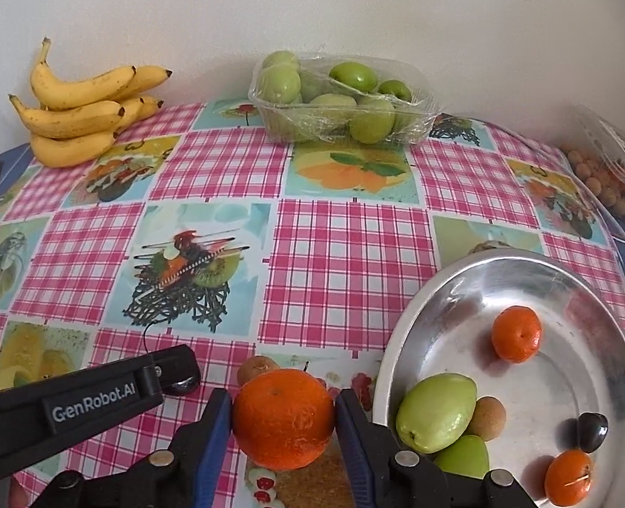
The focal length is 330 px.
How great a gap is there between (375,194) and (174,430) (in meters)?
0.236

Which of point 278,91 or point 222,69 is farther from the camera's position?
point 222,69

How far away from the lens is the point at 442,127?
0.357 m

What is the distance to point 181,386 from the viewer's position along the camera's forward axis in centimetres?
16.1

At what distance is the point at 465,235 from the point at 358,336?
5.17 inches

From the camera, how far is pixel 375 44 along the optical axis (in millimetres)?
338

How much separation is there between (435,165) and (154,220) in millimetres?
272

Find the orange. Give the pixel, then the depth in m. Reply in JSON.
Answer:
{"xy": [283, 418], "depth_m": 0.101}

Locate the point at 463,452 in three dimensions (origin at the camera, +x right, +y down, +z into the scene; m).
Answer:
(0.082, 0.097, 0.132)

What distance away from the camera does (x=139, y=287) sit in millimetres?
221

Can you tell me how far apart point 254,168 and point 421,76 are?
23.1 centimetres

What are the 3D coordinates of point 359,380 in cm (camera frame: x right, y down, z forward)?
(2.9, 7.5, 18.3)

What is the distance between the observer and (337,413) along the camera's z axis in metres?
0.108

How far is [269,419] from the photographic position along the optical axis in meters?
0.101

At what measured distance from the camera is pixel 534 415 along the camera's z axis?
6.50 inches

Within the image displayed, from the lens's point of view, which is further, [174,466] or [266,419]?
[266,419]

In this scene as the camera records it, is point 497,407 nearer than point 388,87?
Yes

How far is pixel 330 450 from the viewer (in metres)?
0.158
